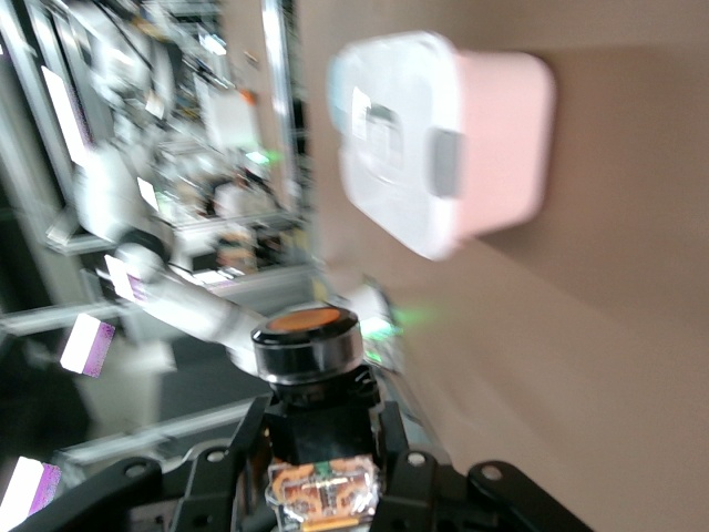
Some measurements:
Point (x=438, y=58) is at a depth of 40.1 cm.
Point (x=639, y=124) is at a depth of 38.0 cm.
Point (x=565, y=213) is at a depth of 48.0 cm.
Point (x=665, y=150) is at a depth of 36.3 cm.
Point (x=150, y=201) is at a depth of 58.5 cm.
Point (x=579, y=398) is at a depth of 51.0 cm.
